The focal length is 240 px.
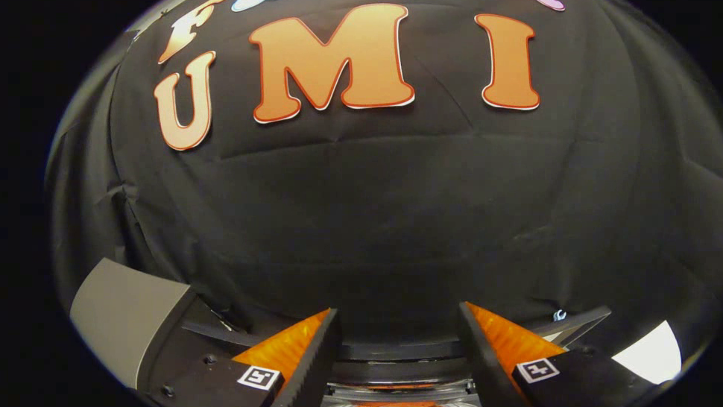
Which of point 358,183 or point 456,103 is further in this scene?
point 358,183

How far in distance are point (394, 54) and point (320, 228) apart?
1.792ft

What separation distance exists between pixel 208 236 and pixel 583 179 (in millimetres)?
1284

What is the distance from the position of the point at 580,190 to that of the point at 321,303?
1.00 meters

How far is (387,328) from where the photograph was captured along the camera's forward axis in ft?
2.76

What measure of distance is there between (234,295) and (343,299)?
19.52 inches

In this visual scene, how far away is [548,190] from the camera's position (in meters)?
0.54

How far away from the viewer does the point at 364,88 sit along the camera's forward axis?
1.607ft

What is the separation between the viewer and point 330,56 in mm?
455

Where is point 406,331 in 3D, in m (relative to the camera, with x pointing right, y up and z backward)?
(0.168, -0.605, -0.846)

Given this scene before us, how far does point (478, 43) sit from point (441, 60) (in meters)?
0.12

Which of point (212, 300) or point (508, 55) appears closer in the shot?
point (508, 55)

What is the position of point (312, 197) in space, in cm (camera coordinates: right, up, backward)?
(-12.8, 1.7, -62.0)

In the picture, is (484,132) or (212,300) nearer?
(484,132)

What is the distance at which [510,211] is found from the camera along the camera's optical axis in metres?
0.59

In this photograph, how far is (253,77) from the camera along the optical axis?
1.589ft

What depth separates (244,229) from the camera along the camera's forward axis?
685 mm

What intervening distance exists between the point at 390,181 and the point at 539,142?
426 mm

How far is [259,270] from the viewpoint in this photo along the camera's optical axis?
0.75m

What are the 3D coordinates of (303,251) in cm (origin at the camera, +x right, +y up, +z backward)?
(-17.7, -16.2, -69.7)

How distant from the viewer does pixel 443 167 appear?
21.91 inches
